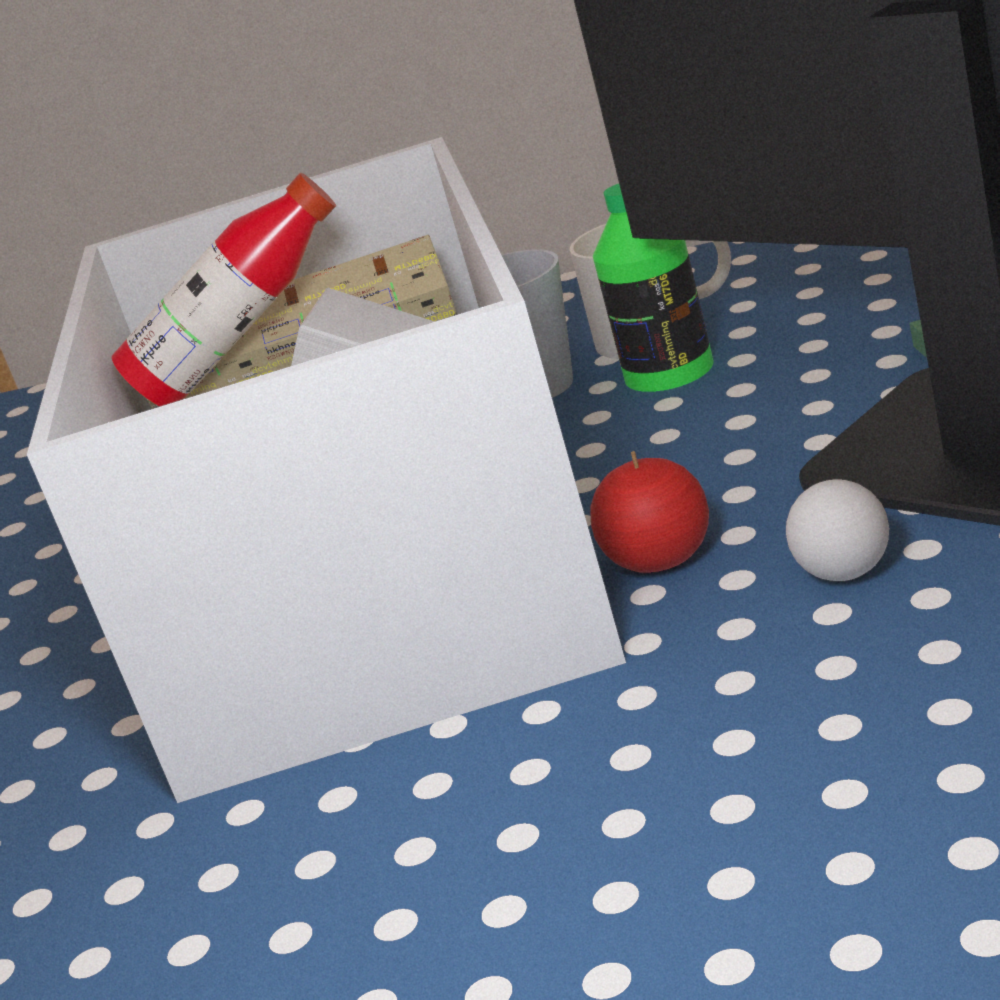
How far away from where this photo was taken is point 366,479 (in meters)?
0.900

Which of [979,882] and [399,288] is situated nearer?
[979,882]

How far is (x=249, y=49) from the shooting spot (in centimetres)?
394.8

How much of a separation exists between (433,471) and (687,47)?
34.7 cm

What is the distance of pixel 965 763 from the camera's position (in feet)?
2.661

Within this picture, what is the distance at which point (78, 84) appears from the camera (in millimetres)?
4033

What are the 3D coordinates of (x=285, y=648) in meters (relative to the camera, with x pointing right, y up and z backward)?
(-0.115, -0.080, -0.934)

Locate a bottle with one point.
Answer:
[650,305]

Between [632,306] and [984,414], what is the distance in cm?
31.2

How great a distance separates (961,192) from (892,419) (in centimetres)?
19.9

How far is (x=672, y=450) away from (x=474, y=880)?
0.436m

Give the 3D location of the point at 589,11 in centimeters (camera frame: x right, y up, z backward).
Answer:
(5.7, 31.2, -111.1)

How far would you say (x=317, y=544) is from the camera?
912 mm

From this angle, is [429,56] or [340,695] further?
[429,56]

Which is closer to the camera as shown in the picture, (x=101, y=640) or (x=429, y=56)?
(x=101, y=640)

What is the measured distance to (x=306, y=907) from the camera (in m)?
0.849

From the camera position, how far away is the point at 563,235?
13.349ft

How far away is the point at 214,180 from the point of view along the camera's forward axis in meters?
4.105
